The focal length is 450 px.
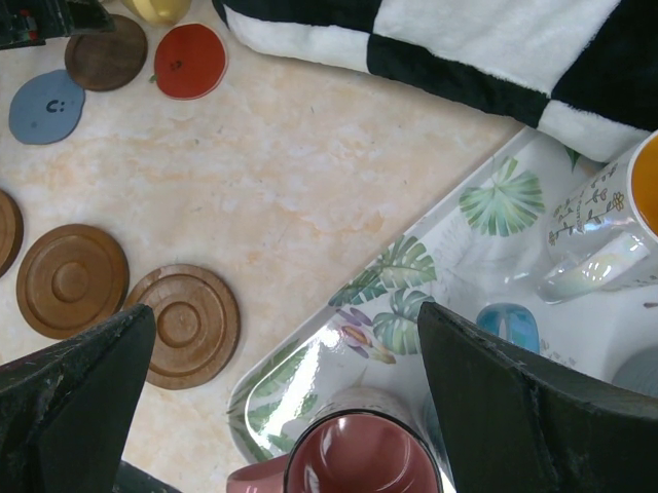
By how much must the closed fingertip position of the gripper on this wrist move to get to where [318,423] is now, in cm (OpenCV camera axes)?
(0.8, 7.8, 10.1)

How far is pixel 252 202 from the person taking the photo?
0.410 metres

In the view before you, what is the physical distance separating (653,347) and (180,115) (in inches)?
17.88

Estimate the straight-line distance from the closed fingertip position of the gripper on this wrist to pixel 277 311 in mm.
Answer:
245

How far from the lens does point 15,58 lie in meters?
0.461

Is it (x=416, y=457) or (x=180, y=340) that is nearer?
(x=416, y=457)

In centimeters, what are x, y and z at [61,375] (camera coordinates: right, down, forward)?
(-5.4, 2.6, 8.5)

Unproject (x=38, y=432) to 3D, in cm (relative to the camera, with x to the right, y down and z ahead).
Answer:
(-5.3, 3.4, 7.7)

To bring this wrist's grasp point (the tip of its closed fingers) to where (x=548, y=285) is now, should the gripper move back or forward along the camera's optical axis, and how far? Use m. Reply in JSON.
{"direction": "forward", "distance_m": 0.163}

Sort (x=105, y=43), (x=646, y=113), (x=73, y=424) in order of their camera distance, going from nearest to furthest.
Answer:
(x=73, y=424), (x=646, y=113), (x=105, y=43)

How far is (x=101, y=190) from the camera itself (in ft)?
1.386

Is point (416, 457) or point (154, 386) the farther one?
point (154, 386)

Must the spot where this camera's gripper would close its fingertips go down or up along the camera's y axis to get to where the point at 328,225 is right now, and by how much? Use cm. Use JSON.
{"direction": "up", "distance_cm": 4.0}

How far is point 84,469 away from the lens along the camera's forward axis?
9.4cm

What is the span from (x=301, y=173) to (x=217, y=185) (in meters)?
0.081

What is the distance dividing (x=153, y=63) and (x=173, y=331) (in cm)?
27.5

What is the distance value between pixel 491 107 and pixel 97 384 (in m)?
0.348

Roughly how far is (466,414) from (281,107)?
1.215 feet

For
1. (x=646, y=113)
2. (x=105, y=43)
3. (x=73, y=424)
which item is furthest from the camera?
(x=105, y=43)

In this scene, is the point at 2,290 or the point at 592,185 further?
the point at 2,290

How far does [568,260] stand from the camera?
34.3 centimetres

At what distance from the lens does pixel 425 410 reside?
1.175ft

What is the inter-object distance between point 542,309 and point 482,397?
29.9 cm

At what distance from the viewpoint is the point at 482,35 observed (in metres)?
0.320

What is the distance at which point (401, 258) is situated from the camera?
1.265 ft

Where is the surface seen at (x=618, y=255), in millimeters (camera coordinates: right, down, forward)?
(168, 5, 270)

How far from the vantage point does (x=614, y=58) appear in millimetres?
288
